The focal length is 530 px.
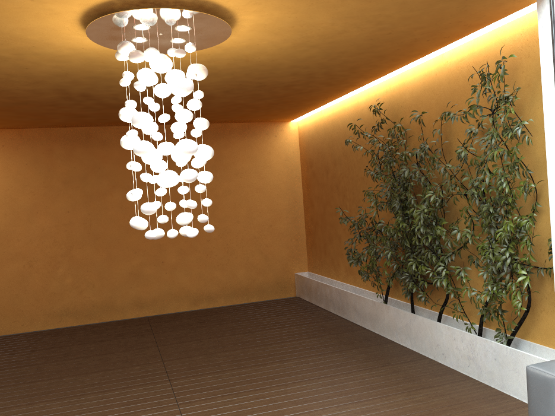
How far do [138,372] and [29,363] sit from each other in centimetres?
154

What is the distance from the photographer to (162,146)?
3563 millimetres

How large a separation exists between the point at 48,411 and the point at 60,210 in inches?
157

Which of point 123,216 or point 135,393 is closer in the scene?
point 135,393

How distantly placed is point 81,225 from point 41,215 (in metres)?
0.58

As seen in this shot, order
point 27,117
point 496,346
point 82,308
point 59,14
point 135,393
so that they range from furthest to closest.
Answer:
point 82,308 > point 27,117 > point 135,393 > point 496,346 > point 59,14

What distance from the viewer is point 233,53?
15.0 feet

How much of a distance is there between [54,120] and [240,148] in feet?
9.45

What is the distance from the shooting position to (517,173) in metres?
3.82

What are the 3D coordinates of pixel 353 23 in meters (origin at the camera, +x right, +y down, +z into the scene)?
(0.58, -1.41, 4.00)

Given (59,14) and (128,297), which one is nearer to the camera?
(59,14)

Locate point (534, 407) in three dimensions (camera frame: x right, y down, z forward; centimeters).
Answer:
(145, 112, 297)

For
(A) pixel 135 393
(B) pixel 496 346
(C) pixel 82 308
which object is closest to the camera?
(B) pixel 496 346

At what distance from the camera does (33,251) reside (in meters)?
7.80

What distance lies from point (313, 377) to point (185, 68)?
3.15 metres

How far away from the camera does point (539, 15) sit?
12.0 feet

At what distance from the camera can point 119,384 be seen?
16.8ft

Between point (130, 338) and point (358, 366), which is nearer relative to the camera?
point (358, 366)

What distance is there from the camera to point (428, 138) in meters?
5.43

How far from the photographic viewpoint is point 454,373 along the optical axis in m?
4.78

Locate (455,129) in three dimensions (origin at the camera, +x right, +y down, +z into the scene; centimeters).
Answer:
(169, -75, 501)

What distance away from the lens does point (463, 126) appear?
4885 mm

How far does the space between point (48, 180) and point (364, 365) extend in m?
5.42
